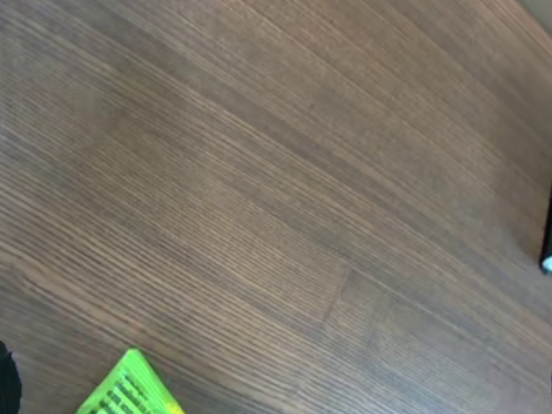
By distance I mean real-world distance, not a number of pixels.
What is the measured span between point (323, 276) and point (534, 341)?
19.1 centimetres

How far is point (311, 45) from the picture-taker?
1.132 feet

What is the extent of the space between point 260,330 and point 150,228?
0.084 metres

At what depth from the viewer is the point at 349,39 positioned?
360mm

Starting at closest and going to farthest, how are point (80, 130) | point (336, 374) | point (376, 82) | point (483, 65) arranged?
point (80, 130) → point (336, 374) → point (376, 82) → point (483, 65)

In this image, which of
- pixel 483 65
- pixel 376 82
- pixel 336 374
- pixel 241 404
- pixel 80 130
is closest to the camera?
pixel 80 130

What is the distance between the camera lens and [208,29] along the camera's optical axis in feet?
1.030

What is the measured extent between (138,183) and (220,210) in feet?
0.155

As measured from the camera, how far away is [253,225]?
1.025 ft

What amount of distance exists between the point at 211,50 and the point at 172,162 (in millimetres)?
72

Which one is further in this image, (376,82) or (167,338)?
(376,82)

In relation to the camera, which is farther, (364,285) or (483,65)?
(483,65)

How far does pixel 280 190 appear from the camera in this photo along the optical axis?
1.060ft

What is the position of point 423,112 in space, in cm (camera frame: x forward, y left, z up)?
(38.2, -10.6, 6.8)

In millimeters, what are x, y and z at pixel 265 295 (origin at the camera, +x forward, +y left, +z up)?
(311, 6, -50)

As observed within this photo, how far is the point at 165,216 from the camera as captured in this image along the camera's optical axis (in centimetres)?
29.0

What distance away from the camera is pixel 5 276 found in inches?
9.99

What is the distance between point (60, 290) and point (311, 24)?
0.722 feet

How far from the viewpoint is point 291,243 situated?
322 millimetres

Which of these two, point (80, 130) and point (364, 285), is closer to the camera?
point (80, 130)

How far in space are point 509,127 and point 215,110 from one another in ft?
0.811

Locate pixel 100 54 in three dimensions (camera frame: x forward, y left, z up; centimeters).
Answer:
(28.4, 9.3, 8.1)

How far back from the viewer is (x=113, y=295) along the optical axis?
0.274 metres
